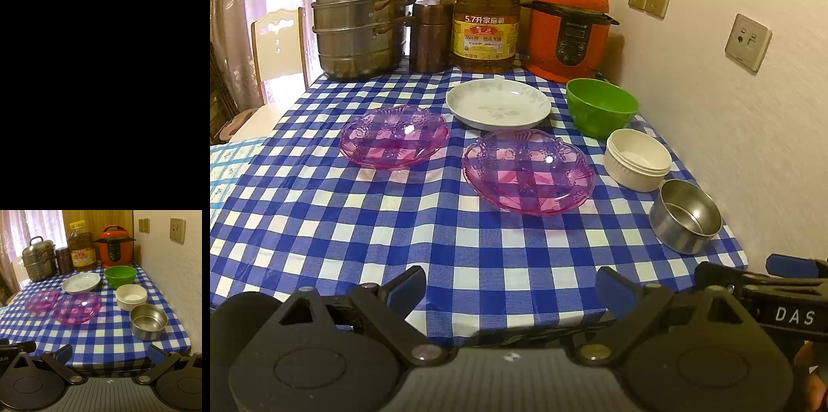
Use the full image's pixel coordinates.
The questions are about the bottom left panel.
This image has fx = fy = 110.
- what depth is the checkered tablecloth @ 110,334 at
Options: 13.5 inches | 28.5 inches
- 13.5 inches
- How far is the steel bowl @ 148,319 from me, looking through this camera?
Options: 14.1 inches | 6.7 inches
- 14.1 inches
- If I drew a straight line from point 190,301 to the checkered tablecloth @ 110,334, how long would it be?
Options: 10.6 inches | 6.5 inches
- 10.6 inches
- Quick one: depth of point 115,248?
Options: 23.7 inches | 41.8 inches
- 23.7 inches
